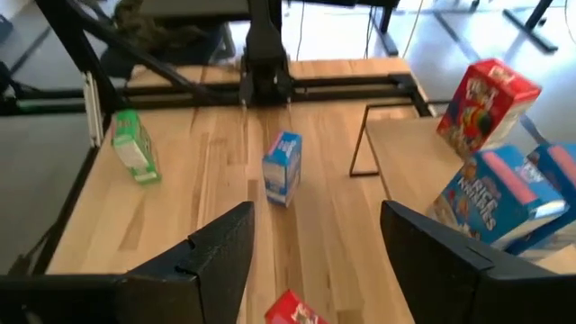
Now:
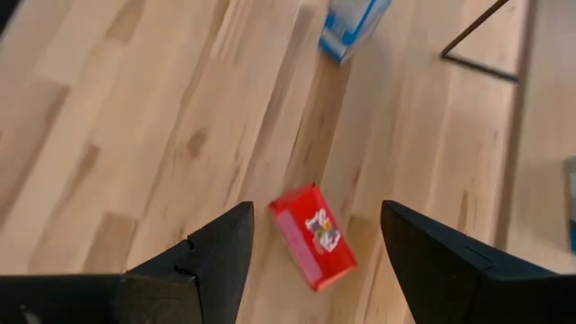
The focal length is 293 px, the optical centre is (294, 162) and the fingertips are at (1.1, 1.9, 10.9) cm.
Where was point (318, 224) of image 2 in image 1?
[300, 314]
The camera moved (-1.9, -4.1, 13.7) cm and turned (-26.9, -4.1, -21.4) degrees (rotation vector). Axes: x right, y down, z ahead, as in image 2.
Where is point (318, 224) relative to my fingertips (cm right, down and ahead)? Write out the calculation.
Match in image 1: (300, 314)
Lens distortion: small
With the camera's turn undone = (300, 314) rotated by (26.9, 4.1, 21.4) degrees = (293, 164)
Shift in y = 164 - 224 = -60 px
Pixels from centre = 164 - 162 = 2 px
Depth = (focal length · move down - pixels from centre · move ahead) / shift = (293 · (-4.1) - 2 · 13.7) / (-60) = (-1201.3 - 27.4) / (-60) = -1228.7 / (-60) = 20.5 cm
Right of the camera = (x - centre x) · depth / focal length = (318 - 294) · 20.5 / 293 = 1.7 cm
Down from the camera = (y - centre y) · depth / focal length = (224 - 162) · 20.5 / 293 = 4.3 cm
From the fingertips = (right, down, depth) - fingertips = (1.7, 4.3, 20.5) - (1.1, 1.9, 10.9) = (0.6, 2.4, 9.6) cm
Between the fingers? no
